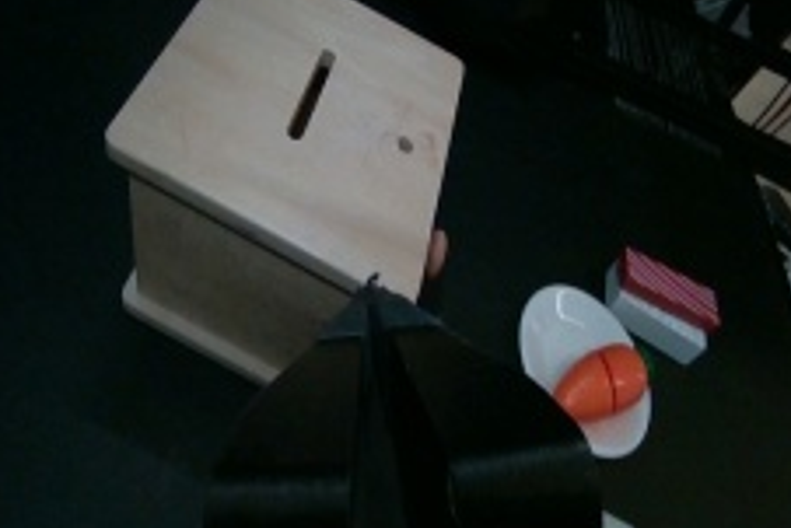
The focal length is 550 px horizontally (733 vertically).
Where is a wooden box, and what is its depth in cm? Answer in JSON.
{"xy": [288, 148], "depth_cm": 26.1}
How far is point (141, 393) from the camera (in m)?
0.297
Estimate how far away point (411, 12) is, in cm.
53.7
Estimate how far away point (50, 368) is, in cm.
29.0
